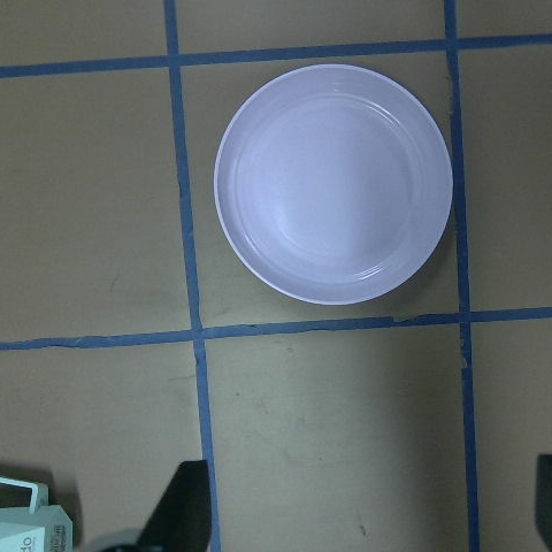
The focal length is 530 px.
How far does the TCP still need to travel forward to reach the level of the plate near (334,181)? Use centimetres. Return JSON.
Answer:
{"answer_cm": 32.3}
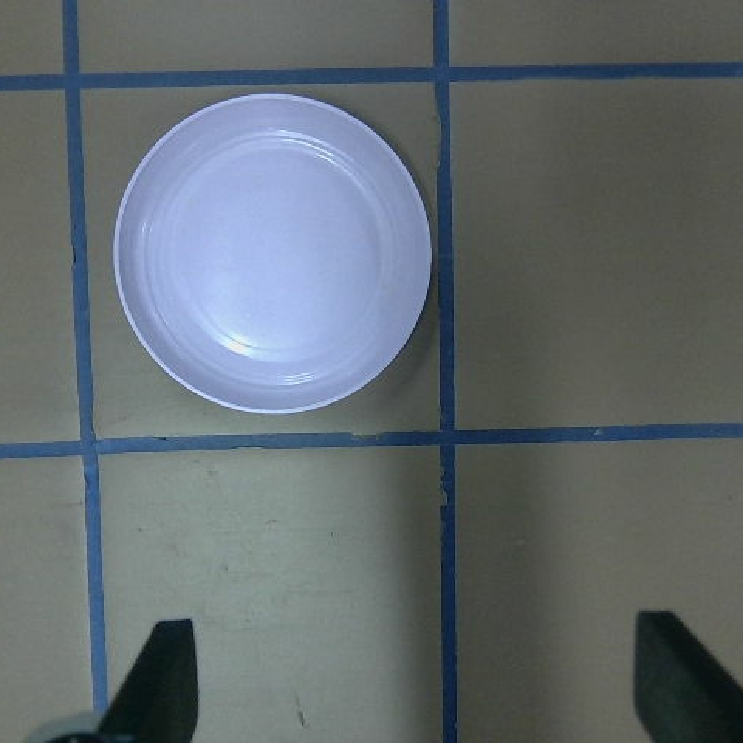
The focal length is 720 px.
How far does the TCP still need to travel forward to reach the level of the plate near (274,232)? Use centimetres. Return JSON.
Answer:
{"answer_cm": 32.8}
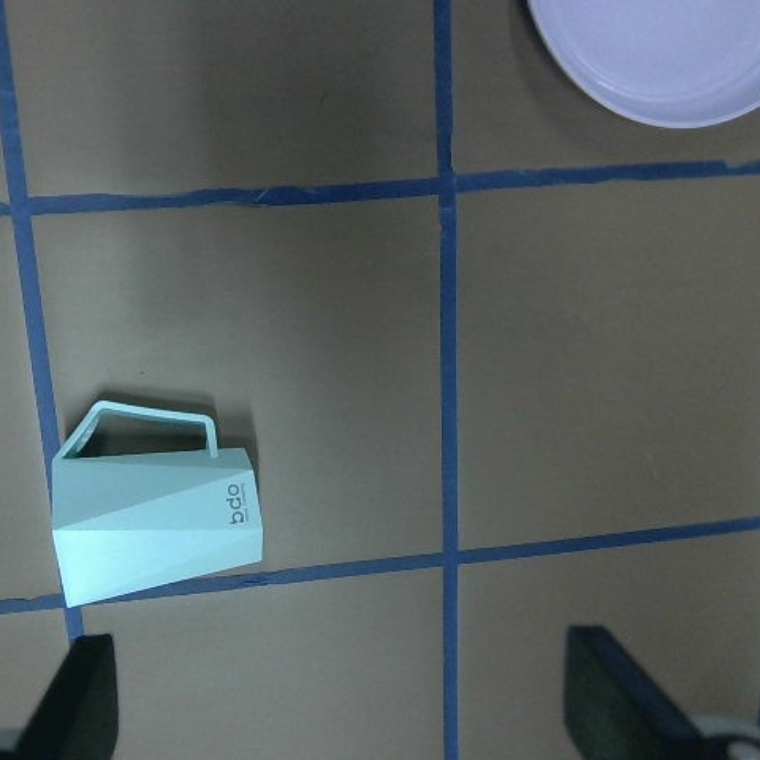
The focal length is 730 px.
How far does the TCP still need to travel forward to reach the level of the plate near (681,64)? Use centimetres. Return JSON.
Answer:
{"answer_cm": 29.2}
